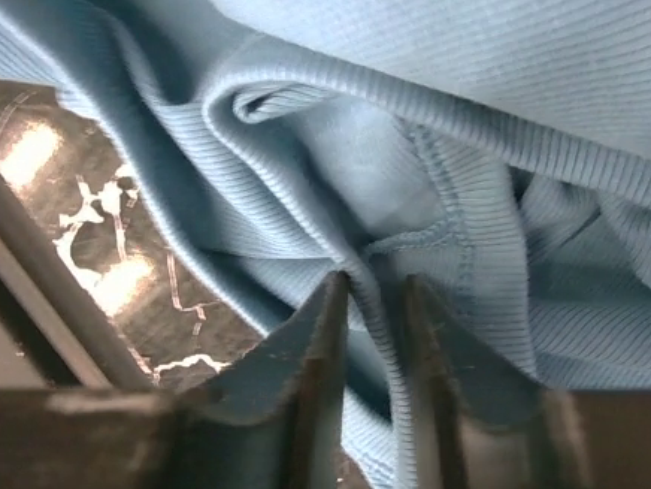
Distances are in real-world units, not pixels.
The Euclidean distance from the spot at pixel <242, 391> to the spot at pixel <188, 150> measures 71mm.
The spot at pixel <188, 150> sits 135mm from the camera.
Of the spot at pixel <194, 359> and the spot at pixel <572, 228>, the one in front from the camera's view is the spot at pixel <572, 228>.
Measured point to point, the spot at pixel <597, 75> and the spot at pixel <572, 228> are 51mm apart.
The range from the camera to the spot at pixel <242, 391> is 80mm.
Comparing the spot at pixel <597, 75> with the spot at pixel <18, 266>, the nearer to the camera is the spot at pixel <597, 75>.
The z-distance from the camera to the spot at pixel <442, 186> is 121mm.
